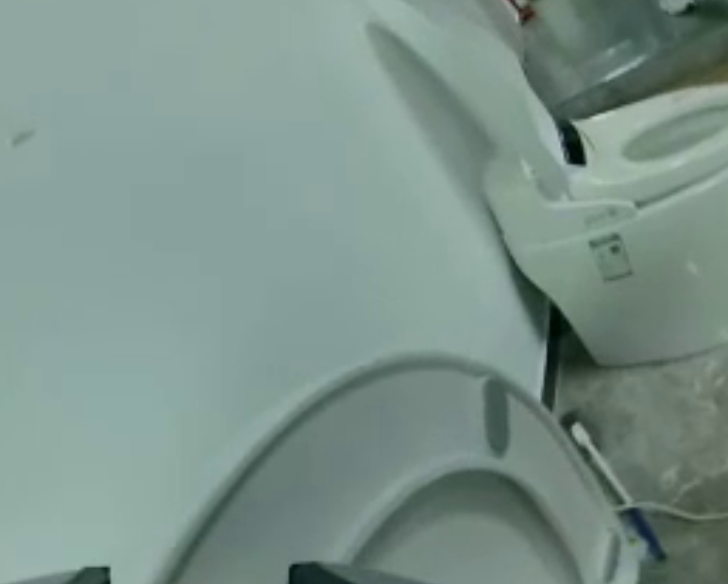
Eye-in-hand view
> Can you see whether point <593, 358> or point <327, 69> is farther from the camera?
point <593, 358>
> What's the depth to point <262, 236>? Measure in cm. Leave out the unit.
47.5
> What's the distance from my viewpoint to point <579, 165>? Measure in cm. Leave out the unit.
86.3
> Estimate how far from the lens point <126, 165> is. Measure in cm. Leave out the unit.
36.7
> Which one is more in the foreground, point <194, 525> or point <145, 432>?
point <194, 525>
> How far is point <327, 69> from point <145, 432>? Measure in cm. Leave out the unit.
65.4
